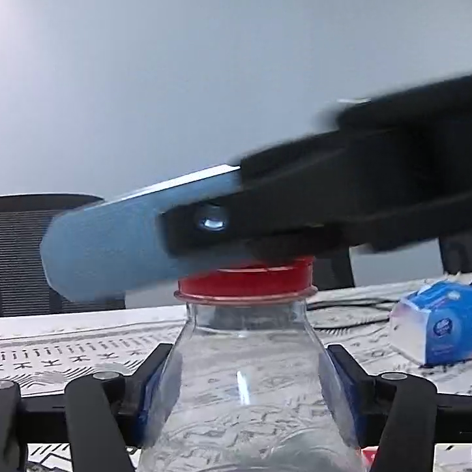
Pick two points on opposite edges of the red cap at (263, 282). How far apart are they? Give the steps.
Real span ≈ 3.1 cm
Endpoints: (176, 294), (311, 277)
Span in the image = sqrt((311 - 176)^2 + (294 - 277)^2) = 136 px
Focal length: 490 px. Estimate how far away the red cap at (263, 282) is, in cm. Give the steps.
Distance from the camera = focal length * real span / span in the image = 490 * 3.1 / 136 = 11.2 cm
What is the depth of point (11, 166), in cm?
160.5
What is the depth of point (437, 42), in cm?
236.6
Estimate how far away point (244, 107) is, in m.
1.936
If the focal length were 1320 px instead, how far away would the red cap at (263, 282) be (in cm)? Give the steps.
Distance from the camera = focal length * real span / span in the image = 1320 * 3.1 / 136 = 30.1 cm
